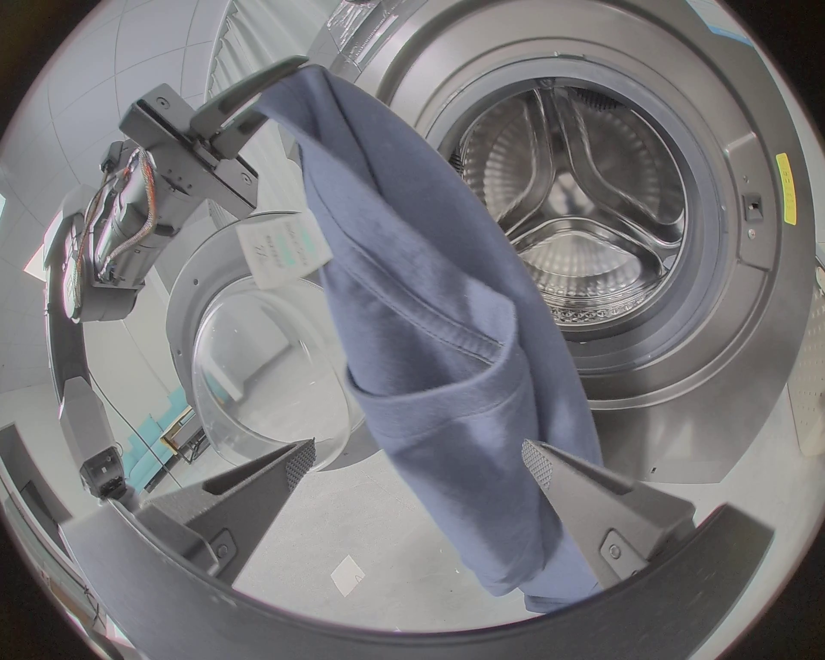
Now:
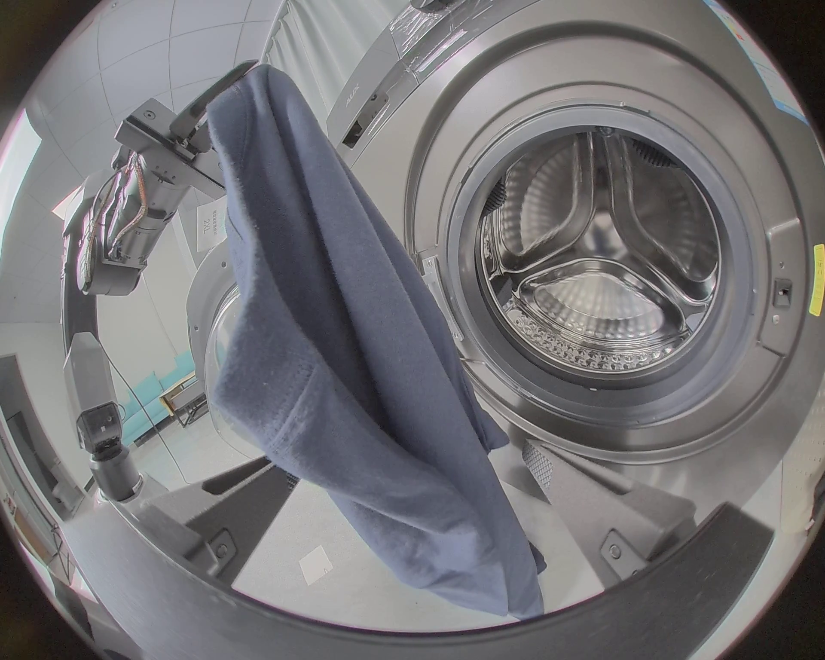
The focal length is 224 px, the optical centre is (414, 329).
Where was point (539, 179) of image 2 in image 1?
[497, 152]
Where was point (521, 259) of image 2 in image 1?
hidden
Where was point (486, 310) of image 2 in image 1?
hidden
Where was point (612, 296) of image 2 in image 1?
[588, 254]
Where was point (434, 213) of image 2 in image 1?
hidden
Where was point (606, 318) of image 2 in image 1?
[585, 276]
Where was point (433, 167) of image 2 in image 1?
hidden
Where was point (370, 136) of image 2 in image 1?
hidden
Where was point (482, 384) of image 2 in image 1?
hidden
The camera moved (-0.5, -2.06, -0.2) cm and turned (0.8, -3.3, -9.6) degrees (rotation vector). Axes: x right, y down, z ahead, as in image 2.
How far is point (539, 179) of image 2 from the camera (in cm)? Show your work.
Same point in image 1: (497, 152)
Lens distortion: too large to triangulate
Depth ≈ 37.0 cm
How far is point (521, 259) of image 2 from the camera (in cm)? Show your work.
Same point in image 1: hidden, so can't triangulate
Depth ≈ 49.5 cm
